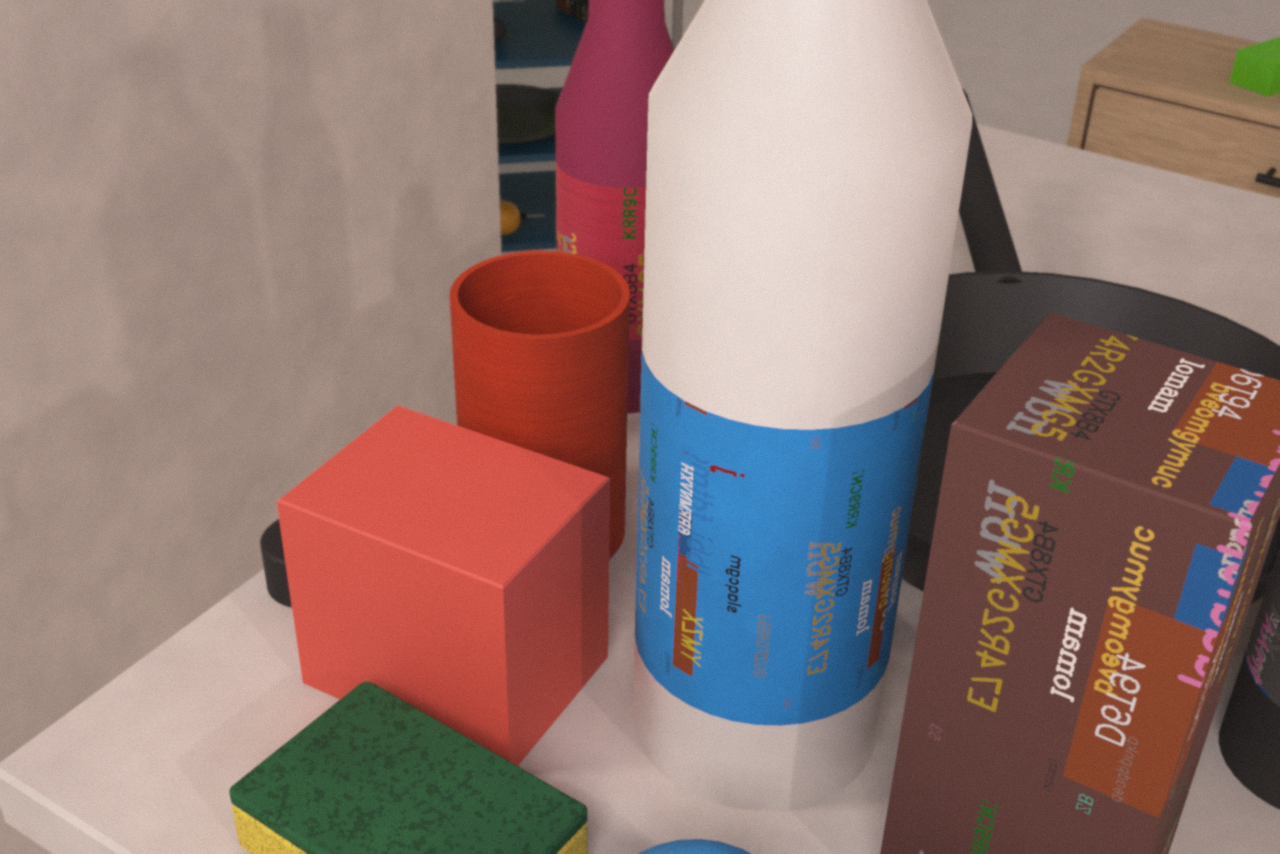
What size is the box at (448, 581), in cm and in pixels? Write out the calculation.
True size ≈ 12.6 cm
Endpoints: (280, 523), (607, 636)
Apparent size = √((607 - 280)² + (636 - 523)²) = 346 px
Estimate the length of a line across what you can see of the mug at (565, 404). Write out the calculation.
True size ≈ 6.5 cm
Endpoints: (456, 403), (627, 406)
Apparent size = √((627 - 456)² + (406 - 403)²) = 171 px
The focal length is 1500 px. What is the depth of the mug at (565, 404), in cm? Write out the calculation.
Distance = focal length · true size / apparent size = 1500 · 6.5 / 171 = 57.0 cm
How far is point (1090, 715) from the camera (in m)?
0.394
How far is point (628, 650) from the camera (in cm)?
56.8
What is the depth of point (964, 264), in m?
0.831
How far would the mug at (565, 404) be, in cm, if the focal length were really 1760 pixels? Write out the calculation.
Distance = focal length · true size / apparent size = 1760 · 6.5 / 171 = 66.9 cm
